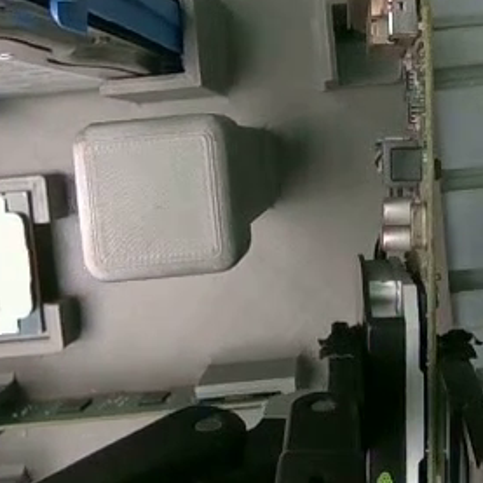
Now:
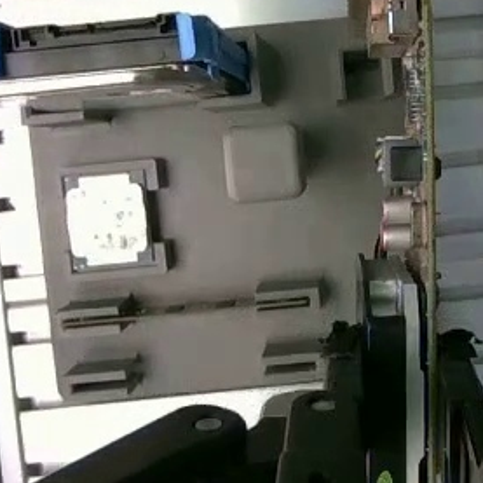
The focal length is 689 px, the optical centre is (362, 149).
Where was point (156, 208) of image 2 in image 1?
[48, 249]
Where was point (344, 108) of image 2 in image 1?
[334, 95]
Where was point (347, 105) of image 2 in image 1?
[340, 90]
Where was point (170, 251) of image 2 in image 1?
[70, 316]
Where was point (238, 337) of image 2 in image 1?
hidden
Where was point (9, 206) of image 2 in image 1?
out of view
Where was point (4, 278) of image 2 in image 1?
out of view
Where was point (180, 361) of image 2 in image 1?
hidden
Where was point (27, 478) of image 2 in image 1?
out of view
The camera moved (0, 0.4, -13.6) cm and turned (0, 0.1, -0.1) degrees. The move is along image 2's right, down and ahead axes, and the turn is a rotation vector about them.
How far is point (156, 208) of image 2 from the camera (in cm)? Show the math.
Same point in image 1: (48, 249)
Lens distortion: small
Without the rotation = (48, 249) rotated by (0, -0.1, 0.1) degrees = (46, 249)
Shift in x = 46 - 156 = -110 px
Pixels from centre = 46 - 362 = -316 px
Depth = (focal length * move right - pixels from centre * move ahead) / shift = (689 * 0 - (-316) * (-13.6)) / (-110) = (0 - 4297.6) / (-110) = -4297.6 / (-110) = 39.1 cm
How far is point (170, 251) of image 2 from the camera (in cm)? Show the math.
Same point in image 1: (70, 316)
Lens distortion: small
Without the rotation = (70, 316) rotated by (0, -0.1, 0.1) degrees = (68, 316)
Shift in x = 68 - 170 = -102 px
Pixels from centre = 68 - 362 = -294 px
Depth = (focal length * move right - pixels from centre * move ahead) / shift = (689 * 0 - (-294) * (-13.6)) / (-102) = (0 - 3998.4) / (-102) = -3998.4 / (-102) = 39.2 cm
